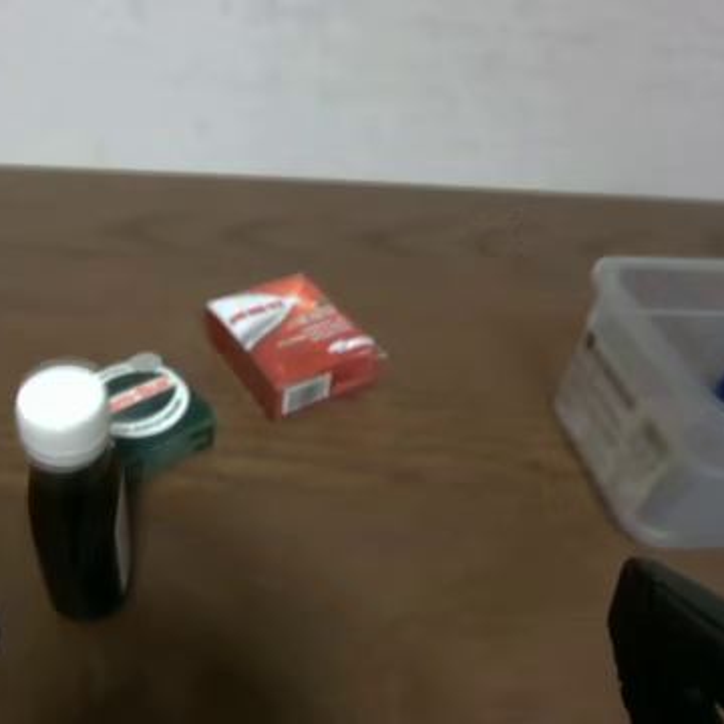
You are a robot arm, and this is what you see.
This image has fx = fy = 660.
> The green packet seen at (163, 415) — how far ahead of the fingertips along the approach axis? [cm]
21.2
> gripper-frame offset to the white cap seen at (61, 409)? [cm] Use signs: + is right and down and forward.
[-7.1, 3.3, 11.1]
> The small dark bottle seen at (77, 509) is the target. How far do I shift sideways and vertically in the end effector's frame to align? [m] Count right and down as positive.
[-0.070, 0.071]
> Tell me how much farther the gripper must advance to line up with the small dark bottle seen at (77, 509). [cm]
10.7
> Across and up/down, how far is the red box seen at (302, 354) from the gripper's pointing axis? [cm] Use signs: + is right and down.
[1.0, 8.5]
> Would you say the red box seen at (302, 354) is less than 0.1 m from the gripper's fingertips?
no
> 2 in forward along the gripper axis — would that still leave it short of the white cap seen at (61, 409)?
yes
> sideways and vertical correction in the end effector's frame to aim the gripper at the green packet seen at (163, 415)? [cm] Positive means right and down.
[-6.1, 9.6]
